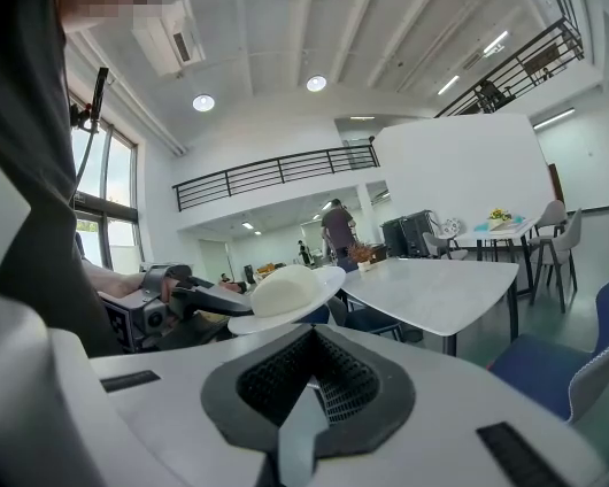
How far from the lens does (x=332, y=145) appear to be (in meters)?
4.707

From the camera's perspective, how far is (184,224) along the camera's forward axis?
4.174m

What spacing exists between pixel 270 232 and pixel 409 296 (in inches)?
298.84

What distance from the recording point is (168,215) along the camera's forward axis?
12.522 ft

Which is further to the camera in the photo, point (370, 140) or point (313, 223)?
point (313, 223)

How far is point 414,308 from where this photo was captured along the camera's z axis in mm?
570

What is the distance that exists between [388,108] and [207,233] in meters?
8.006

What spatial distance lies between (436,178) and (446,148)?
2.212 feet

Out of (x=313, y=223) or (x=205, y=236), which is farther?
(x=313, y=223)

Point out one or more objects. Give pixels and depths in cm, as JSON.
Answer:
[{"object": "table", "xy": [437, 286], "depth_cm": 66.7}, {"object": "plate", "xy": [288, 293], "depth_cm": 19.0}]

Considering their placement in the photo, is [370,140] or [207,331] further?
[370,140]

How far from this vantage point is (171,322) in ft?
0.589

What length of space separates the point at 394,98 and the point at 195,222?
796.3cm

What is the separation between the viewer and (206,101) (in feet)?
9.971

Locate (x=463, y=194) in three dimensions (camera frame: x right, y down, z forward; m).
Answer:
(3.009, -0.921, 2.495)

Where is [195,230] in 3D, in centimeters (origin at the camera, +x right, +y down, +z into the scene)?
(-344.6, -40.5, 506.0)

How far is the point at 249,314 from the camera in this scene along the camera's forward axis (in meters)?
0.205

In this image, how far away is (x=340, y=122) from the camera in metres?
5.338
